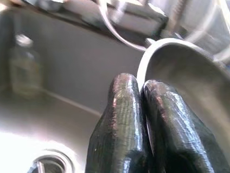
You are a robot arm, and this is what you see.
The Euclidean distance from pixel (194, 97) to the steel bowl @ (203, 108) measures 1.2cm.
Seen from the camera, pixel (194, 97) lies at a depth of 19.0cm.
Measured from the camera, the steel bowl @ (203, 108) is 19.0cm away.
